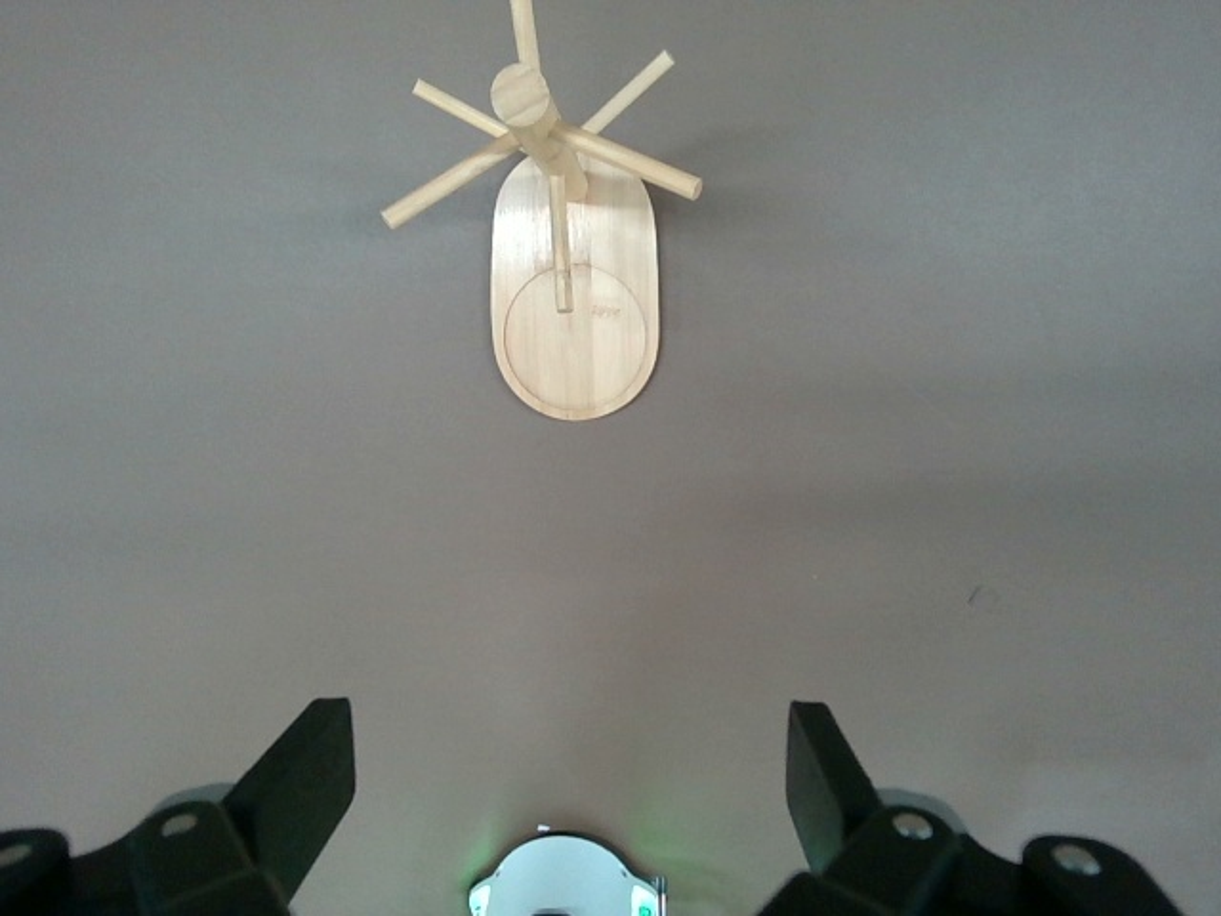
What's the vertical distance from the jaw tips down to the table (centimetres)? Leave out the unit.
48.5
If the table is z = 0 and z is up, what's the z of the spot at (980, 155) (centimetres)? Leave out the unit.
0.0
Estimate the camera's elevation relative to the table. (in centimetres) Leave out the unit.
63.1
